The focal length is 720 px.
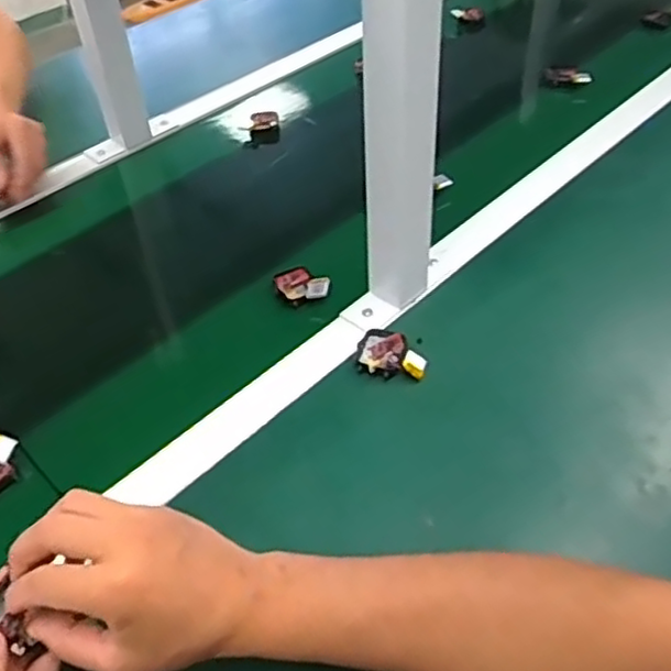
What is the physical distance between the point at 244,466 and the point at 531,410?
219 millimetres

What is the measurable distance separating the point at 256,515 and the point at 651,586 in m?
0.25

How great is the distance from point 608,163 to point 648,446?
37.5cm

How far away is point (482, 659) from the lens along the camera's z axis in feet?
1.27

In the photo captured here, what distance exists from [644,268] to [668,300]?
0.04 metres

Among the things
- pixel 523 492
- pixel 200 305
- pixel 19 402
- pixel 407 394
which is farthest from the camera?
pixel 19 402

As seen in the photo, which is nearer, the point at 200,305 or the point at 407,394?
the point at 407,394

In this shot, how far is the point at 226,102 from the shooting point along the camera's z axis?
2.805 ft

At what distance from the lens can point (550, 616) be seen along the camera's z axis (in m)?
0.38

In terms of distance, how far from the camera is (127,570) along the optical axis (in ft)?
1.21

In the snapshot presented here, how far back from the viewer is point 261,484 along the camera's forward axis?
1.737 feet

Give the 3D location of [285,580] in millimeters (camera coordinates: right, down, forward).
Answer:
(-28, 133, 403)

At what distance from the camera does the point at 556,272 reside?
68.2cm

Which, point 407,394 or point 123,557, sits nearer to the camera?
point 123,557

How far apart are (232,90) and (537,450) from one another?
1.837ft

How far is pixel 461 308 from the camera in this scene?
629 mm

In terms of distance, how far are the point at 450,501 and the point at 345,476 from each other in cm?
7.4

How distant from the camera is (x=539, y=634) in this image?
0.38 metres

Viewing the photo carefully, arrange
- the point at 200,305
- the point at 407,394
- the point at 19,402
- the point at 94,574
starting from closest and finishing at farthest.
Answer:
the point at 94,574 < the point at 407,394 < the point at 200,305 < the point at 19,402

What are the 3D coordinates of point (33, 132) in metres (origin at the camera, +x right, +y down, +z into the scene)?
(-0.327, -0.219, 0.765)

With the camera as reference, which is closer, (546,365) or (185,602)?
(185,602)

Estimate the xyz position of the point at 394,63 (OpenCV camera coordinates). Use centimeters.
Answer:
(4.1, -18.8, 49.2)

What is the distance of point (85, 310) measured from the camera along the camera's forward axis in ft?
3.98
